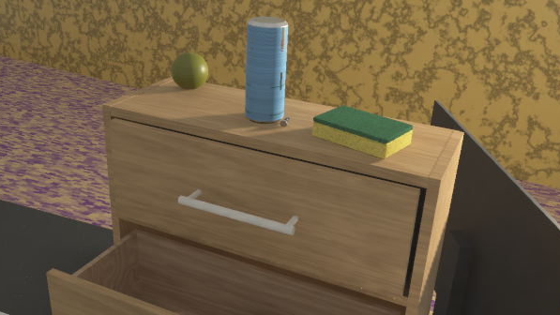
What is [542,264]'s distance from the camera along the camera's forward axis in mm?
736

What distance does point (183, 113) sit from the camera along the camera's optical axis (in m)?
0.791

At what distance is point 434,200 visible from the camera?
647 mm

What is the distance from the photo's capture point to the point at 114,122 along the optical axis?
0.796 meters

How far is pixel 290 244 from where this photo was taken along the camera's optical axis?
741 millimetres

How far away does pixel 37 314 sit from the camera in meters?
1.166

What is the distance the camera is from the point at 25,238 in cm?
141.7

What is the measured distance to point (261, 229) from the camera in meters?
0.753

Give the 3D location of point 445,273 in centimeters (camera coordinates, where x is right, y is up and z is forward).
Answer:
(29.2, -20.5, 100.8)

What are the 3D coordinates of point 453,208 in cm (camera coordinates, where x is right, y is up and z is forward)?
(31.7, -9.4, 104.4)

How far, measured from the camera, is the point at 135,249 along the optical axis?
90.7cm

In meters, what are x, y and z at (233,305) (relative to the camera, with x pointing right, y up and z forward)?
(-0.071, -0.224, 0.867)
